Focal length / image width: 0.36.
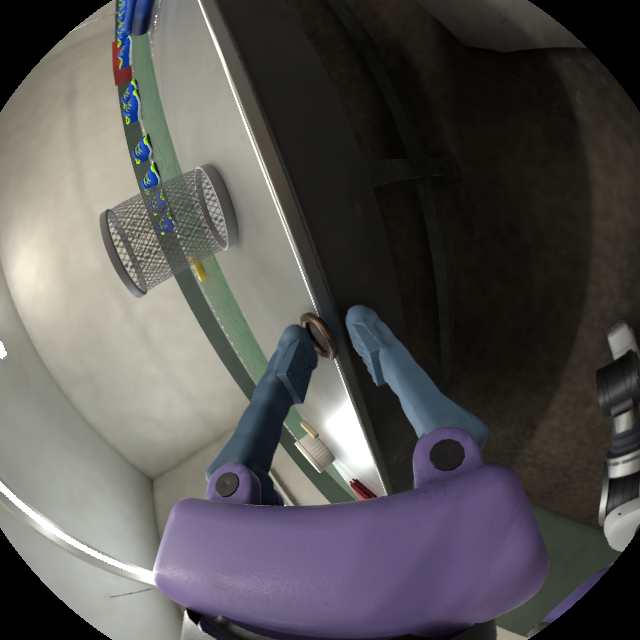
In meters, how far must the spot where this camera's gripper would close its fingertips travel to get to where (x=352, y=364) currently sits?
0.03

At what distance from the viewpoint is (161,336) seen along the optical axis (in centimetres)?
194.2

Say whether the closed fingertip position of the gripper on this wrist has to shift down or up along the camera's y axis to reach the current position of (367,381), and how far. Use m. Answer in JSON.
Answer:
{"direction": "down", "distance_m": 0.038}

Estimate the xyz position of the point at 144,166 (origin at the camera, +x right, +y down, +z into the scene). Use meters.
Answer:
(-1.727, -1.510, 1.430)

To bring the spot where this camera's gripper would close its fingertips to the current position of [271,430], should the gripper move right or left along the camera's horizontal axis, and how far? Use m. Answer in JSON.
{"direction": "left", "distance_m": 0.027}

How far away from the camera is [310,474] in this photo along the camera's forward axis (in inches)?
70.44

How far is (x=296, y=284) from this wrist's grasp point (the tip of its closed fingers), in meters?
0.04

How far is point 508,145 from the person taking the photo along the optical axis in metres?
0.36

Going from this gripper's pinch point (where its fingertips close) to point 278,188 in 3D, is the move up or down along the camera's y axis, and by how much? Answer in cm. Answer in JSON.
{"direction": "up", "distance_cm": 7.5}

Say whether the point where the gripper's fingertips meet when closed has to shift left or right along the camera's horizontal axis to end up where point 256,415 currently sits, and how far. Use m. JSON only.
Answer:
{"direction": "left", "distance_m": 0.032}

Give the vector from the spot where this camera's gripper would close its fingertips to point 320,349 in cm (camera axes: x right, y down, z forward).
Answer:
(-0.6, 0.9, 1.0)

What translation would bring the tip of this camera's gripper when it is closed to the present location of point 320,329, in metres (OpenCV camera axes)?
(-0.006, -0.005, -0.010)

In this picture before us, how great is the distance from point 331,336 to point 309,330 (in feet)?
0.09

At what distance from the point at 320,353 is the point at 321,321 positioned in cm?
2.8

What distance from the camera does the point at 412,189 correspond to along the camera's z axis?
0.73m

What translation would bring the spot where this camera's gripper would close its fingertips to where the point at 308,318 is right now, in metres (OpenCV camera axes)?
(-0.013, -0.011, -0.005)

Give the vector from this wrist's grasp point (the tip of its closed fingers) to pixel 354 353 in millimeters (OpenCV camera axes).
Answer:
(17, 13, 20)

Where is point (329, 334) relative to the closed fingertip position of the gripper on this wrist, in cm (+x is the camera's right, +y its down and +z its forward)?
(-0.2, -0.2, -1.1)

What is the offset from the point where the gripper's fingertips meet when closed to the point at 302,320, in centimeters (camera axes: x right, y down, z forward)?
(-1.7, -1.0, 0.2)

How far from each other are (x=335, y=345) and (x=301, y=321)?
0.03 m
